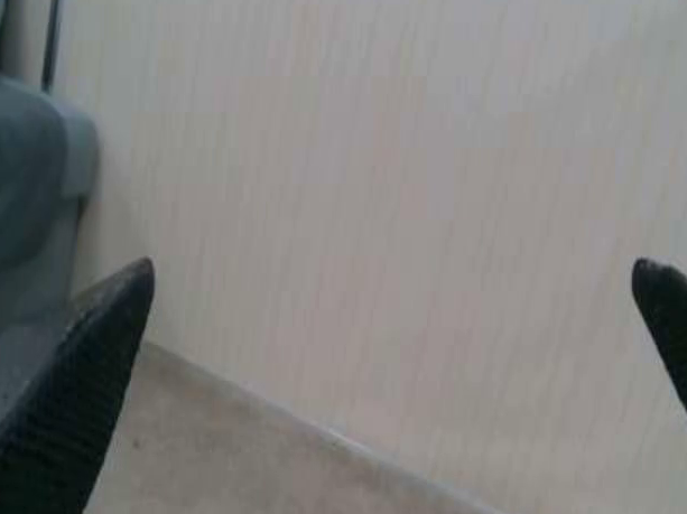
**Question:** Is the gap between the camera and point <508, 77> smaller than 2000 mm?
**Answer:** Yep.

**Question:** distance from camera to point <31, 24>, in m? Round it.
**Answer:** It's roughly 1.04 m from the lens.

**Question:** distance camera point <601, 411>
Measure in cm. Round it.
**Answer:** Looks like 89 cm.

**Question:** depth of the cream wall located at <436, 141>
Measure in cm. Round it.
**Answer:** The depth is 89 cm.

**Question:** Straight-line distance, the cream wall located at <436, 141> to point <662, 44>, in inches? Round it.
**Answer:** Somewhere around 13 in.

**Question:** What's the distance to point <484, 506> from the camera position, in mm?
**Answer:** It's 965 mm away.

